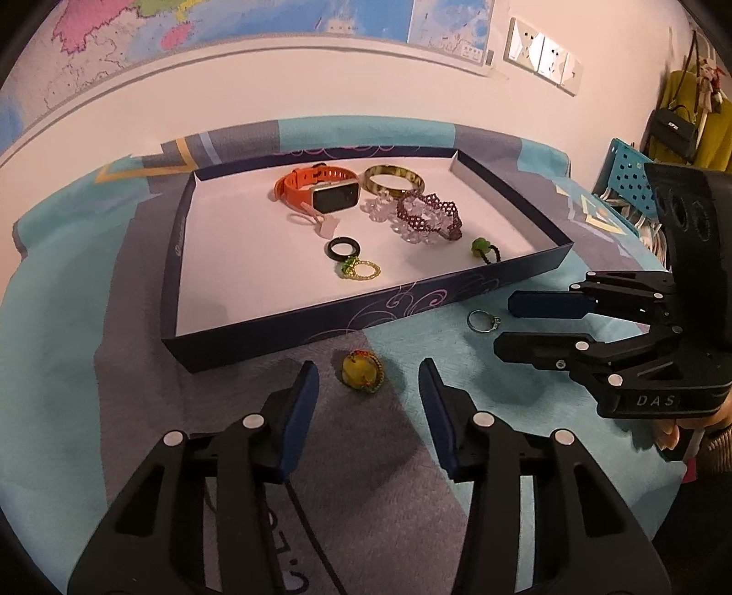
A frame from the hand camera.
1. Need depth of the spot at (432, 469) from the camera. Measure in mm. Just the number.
108
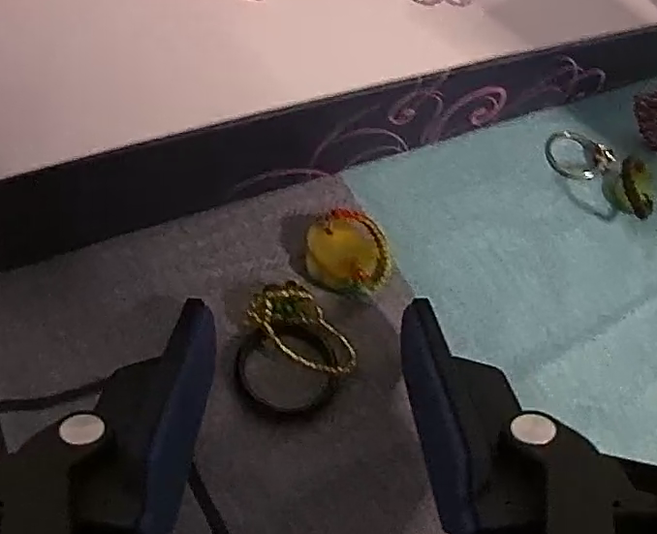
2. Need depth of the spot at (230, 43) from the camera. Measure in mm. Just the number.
176
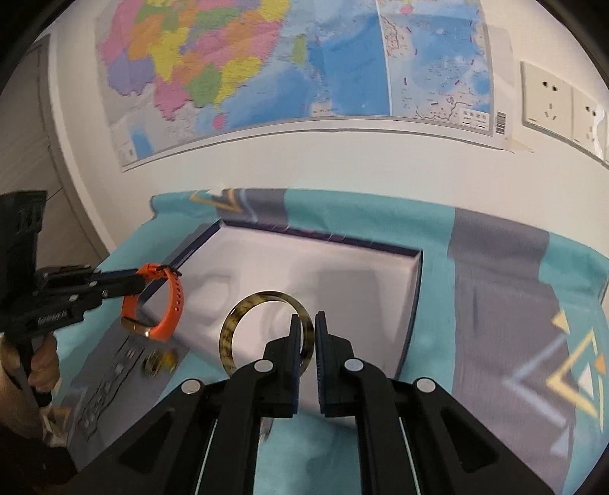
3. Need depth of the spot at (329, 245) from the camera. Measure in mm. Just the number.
287
